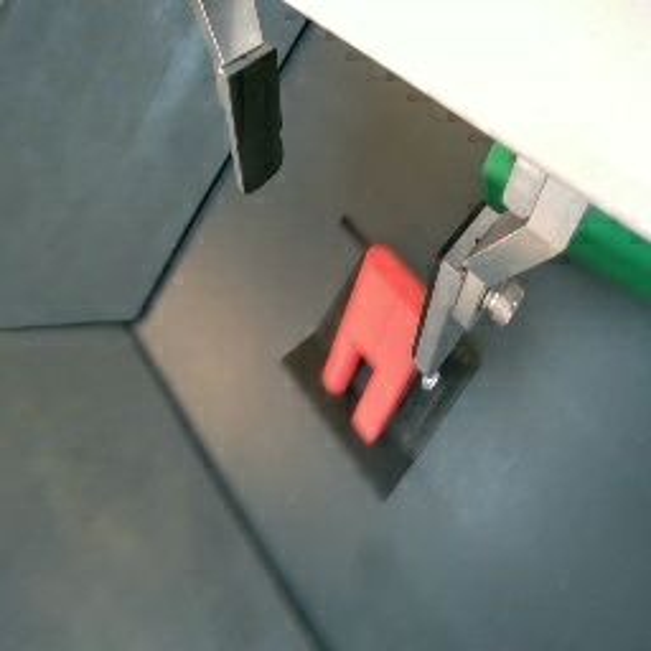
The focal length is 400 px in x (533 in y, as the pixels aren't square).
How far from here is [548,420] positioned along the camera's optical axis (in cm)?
29.4

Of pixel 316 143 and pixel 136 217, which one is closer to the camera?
pixel 316 143

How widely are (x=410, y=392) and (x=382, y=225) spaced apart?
114 mm

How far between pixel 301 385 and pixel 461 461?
0.447ft

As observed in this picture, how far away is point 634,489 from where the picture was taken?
0.272 m

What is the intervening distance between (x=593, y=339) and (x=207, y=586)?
344 mm

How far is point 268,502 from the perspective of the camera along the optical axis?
1.225 ft

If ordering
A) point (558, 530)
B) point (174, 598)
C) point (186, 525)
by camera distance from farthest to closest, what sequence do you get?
point (186, 525) → point (174, 598) → point (558, 530)

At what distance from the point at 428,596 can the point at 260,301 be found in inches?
9.63

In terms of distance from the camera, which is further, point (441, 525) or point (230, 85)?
point (441, 525)

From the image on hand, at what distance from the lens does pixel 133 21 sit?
0.365 metres

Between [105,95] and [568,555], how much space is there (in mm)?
491

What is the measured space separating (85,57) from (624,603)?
54.7 centimetres

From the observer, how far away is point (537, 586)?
288 millimetres

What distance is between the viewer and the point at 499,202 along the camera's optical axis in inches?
12.10

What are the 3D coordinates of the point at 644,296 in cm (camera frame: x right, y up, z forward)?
(22.8, 1.5, 27.5)

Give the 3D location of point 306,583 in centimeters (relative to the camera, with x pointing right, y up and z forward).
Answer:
(-1.0, -17.3, 35.3)

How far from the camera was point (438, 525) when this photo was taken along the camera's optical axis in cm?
31.7

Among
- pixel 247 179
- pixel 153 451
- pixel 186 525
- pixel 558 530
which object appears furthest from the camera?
pixel 153 451

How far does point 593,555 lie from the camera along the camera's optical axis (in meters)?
0.277

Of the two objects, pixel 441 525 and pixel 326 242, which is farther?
pixel 326 242

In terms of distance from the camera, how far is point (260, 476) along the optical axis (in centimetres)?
37.9

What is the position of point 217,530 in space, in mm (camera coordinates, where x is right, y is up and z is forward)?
(-93, -142, 365)
